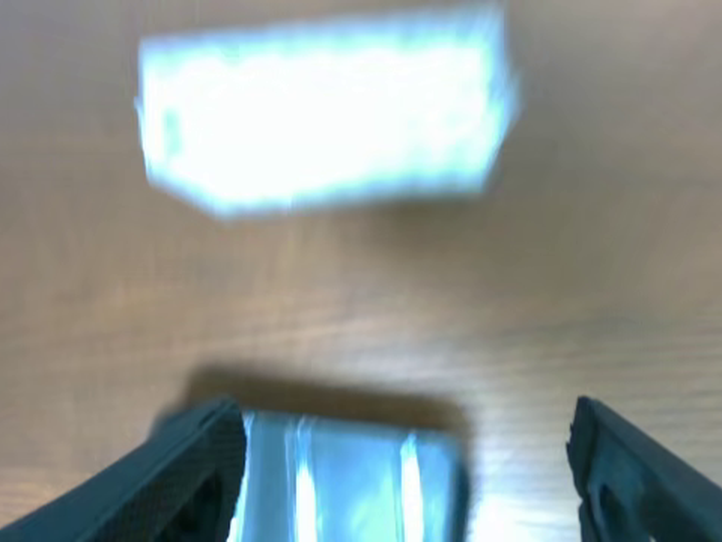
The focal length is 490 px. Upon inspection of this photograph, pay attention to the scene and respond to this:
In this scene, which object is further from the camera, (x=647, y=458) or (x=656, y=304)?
(x=656, y=304)

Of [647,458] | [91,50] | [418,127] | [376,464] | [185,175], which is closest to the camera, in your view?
[647,458]

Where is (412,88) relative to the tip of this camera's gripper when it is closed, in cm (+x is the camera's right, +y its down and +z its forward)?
(1.7, -12.3, 15.1)

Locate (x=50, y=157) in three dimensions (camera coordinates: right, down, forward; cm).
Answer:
(-22.6, -8.3, 38.2)

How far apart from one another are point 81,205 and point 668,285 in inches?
16.04

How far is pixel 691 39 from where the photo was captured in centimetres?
31.9

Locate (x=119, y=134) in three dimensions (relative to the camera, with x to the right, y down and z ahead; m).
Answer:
(-0.175, -0.099, 0.376)

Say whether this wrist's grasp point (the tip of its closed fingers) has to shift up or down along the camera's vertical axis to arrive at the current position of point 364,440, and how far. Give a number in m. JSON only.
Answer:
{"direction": "down", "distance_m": 0.078}

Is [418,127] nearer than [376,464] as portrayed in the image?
Yes

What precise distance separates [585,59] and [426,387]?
25.1 cm

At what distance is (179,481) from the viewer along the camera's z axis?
7.6 centimetres

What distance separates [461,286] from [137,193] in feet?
0.782

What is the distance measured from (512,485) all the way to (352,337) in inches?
5.34

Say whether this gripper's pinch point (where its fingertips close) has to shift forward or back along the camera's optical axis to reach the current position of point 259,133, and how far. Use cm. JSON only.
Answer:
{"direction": "forward", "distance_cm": 16.3}

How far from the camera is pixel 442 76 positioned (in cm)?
24.7

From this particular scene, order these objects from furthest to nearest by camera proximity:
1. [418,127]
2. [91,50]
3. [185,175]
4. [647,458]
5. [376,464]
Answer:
[91,50] > [376,464] > [185,175] > [418,127] > [647,458]

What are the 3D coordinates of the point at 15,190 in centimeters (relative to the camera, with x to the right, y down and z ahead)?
(-25.0, -5.9, 38.2)

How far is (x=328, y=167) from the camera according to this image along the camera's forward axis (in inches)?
10.66

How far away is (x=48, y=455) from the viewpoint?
34.5 cm

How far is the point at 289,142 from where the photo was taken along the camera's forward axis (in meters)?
0.257

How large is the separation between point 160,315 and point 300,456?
136 millimetres

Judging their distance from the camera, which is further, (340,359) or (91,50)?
(91,50)

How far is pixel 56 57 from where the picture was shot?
395 millimetres

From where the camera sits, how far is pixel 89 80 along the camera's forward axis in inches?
15.24

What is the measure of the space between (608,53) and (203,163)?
278 millimetres

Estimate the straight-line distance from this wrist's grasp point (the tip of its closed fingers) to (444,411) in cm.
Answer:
22.2

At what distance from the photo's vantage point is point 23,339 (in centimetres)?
36.2
